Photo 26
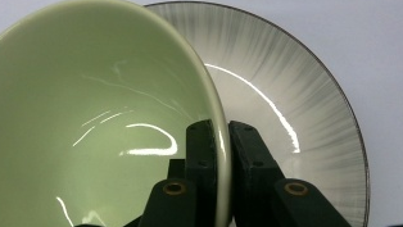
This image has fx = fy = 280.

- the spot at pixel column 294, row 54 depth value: 5.5 in.
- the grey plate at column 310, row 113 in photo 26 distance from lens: 5.4 in.
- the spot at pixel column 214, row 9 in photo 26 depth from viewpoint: 5.9 in.
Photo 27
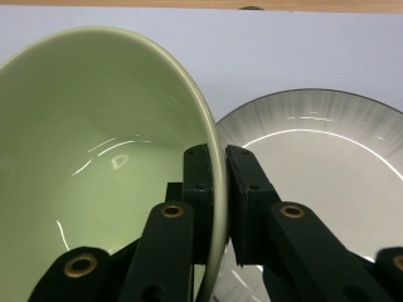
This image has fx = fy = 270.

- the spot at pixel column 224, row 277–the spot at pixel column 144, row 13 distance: 13.2 in.
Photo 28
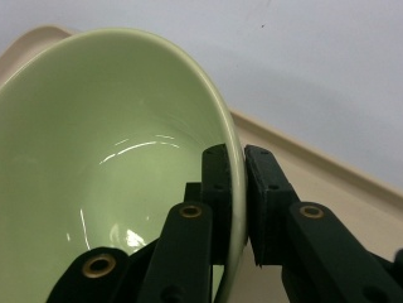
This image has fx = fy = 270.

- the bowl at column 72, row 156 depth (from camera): 4.8 in.
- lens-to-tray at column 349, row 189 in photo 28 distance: 5.3 in.
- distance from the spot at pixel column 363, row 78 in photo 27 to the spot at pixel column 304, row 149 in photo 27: 3.7 in.
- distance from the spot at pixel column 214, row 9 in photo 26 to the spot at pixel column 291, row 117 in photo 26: 2.7 in.
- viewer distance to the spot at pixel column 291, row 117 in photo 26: 5.6 in.
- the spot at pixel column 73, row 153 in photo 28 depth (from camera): 4.8 in.
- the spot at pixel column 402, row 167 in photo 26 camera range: 5.3 in.
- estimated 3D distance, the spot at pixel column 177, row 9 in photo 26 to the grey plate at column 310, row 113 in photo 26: 3.4 in.
